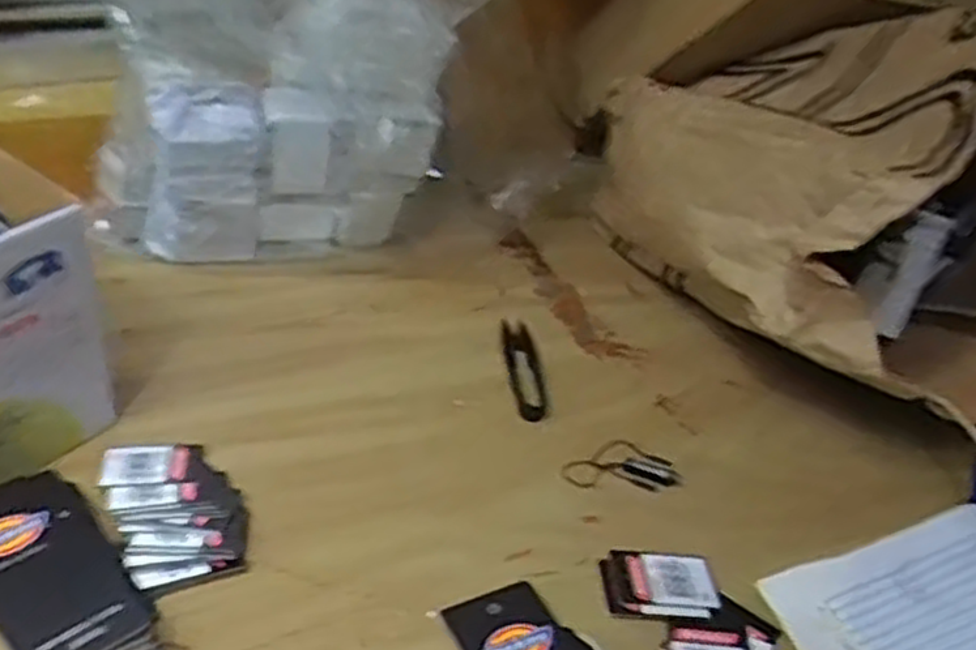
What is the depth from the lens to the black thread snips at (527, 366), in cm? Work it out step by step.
Edges: (512, 323), (538, 423)
Physical size across the view ≈ 6.4 cm
Apparent size = √((538 − 512)² + (423 − 323)²) = 103 px
Focal length ≈ 940 px
Distance from the camera = focal length × physical size / apparent size = 940 × 6.4 / 103 = 58.4 cm
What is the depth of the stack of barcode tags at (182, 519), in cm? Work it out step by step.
Edges: (104, 510), (248, 511)
Physical size across the view ≈ 7.2 cm
Apparent size = √((248 − 104)² + (511 − 510)²) = 144 px
Distance from the camera = focal length × physical size / apparent size = 940 × 7.2 / 144 = 47.0 cm
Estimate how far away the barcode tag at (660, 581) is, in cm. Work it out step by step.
Edges: (602, 583), (718, 590)
Physical size across the view ≈ 5.8 cm
Apparent size = √((718 − 602)² + (590 − 583)²) = 116 px
Distance from the camera = focal length × physical size / apparent size = 940 × 5.8 / 116 = 47.0 cm
